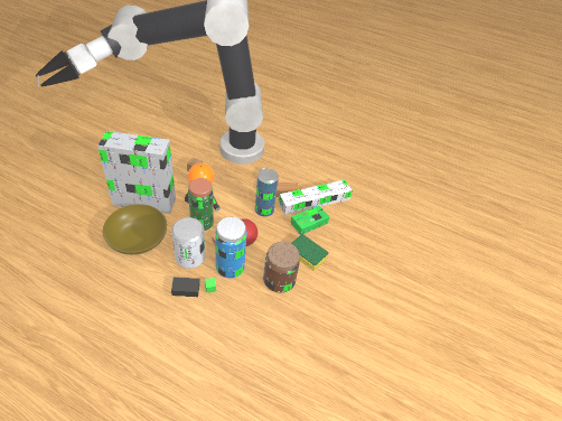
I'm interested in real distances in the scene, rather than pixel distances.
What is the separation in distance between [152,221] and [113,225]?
0.321ft

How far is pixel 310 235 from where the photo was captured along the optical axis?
120.2 cm

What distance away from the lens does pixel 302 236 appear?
1.161 meters

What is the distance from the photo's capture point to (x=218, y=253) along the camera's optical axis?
102.7 cm

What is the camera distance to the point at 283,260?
1010 mm

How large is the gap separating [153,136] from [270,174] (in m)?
0.478

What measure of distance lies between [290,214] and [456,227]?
1.473ft

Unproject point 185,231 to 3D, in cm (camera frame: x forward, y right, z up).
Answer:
(103.1, -21.8, -4.7)

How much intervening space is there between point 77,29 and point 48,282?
1.242m

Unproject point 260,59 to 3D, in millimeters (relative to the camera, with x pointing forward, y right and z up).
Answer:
(1777, -81, 587)

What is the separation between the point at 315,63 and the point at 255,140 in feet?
1.912

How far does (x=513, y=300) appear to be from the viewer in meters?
1.129

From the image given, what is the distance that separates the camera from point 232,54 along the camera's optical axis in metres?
1.124

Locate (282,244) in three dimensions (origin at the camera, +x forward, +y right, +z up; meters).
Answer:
(1.039, 0.003, -0.077)

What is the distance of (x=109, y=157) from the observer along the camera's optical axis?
3.525ft

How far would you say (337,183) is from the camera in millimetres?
1293

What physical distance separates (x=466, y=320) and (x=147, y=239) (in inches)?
30.82

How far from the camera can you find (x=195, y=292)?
103.1 cm
